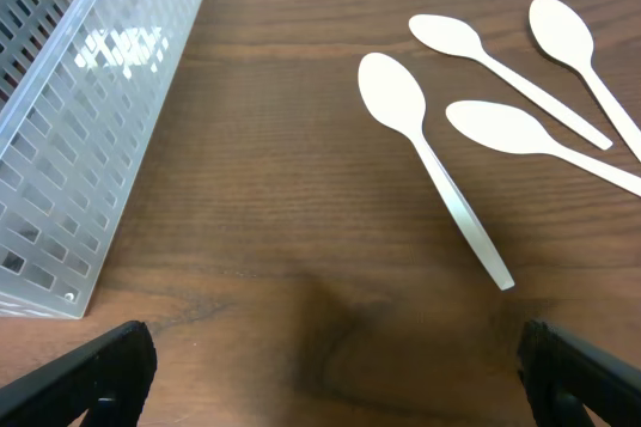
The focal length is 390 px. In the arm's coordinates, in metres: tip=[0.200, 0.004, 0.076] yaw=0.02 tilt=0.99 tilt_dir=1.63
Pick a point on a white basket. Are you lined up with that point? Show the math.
White basket: pixel (65, 60)
Spot straight below the gripper: (342, 396)
Offset right in the picture ~ -0.122 m
Offset up in the picture ~ 0.131 m
Picture right, in the arm's axes = (cos(yaw), sin(yaw)) = (cos(0.02), sin(0.02)) = (1.000, 0.020)
Picture up, in the arm's axes = (-sin(yaw), cos(yaw)) = (-0.020, 1.000)
Move = offset right * picture right + offset up * picture up = -0.122 * (1.000, 0.020) + 0.131 * (-0.020, 1.000) = (-0.125, 0.129) m
Goal = tip + move = (0.200, 0.004) + (-0.125, 0.129) = (0.075, 0.133) m
Length of the move = sqrt((-0.125)**2 + 0.129**2) = 0.180 m
Lined up (within 0.02 m)? 0.180 >= 0.02, so no
